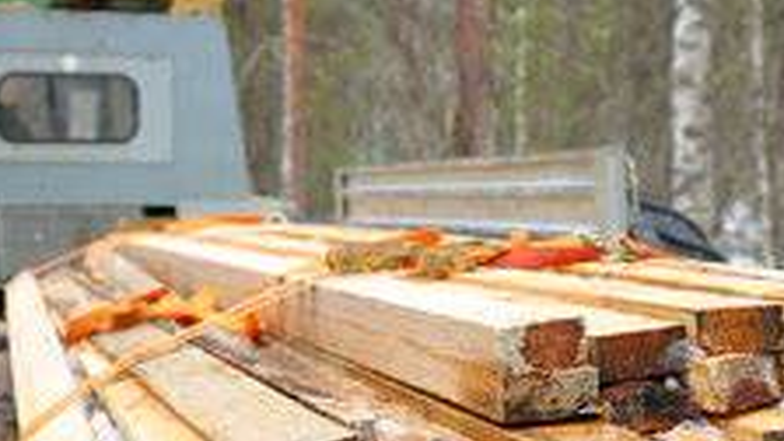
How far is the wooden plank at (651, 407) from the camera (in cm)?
204.5
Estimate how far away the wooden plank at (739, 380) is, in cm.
207.0
